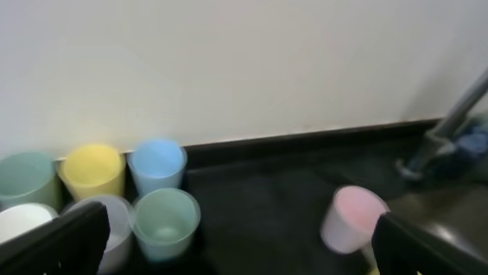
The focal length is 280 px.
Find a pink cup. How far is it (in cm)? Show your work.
Location: (358, 207)
Opposite edges: (332, 250), (368, 190)
Size in pixels = √((368 - 332)² + (250 - 190)²) = 70 px
Physical size ≈ 10.6 cm
Depth = focal length × physical size / size in pixels = 280 × 10.6 / 70 = 42.4 cm
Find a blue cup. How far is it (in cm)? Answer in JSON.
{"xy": [156, 160], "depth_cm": 41.0}
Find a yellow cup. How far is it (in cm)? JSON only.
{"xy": [92, 166], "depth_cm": 37.6}
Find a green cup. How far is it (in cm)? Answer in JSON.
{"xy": [20, 181], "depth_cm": 34.6}
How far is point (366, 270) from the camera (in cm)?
41.4
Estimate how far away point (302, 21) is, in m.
0.381
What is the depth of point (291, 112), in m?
0.499
